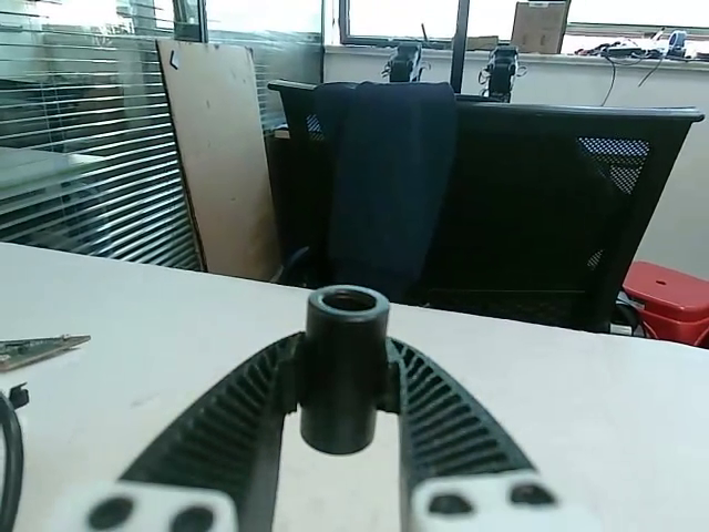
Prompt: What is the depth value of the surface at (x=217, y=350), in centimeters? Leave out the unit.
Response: 38.3

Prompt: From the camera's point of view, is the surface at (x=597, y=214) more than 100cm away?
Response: no

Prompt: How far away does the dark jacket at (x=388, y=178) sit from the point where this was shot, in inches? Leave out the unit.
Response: 26.1

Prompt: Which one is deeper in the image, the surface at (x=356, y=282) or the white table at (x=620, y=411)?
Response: surface at (x=356, y=282)

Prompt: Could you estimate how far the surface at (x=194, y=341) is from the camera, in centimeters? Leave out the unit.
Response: 39.3

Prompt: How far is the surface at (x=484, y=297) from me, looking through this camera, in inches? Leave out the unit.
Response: 31.7

